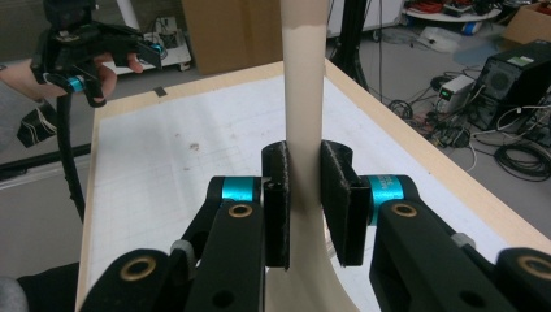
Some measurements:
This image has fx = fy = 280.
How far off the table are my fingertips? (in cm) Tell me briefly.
The drop is 25.9 centimetres.
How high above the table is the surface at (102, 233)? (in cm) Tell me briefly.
It's 0.0 centimetres up.
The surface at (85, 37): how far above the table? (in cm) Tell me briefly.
It's 21.8 centimetres up.
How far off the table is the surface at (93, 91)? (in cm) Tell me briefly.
Its height is 19.0 centimetres.
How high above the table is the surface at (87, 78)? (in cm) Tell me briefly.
It's 20.3 centimetres up.
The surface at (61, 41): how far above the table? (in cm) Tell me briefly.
Its height is 22.0 centimetres.
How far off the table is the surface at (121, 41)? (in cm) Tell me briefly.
It's 20.7 centimetres up.
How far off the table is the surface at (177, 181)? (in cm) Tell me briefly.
It's 0.0 centimetres up.
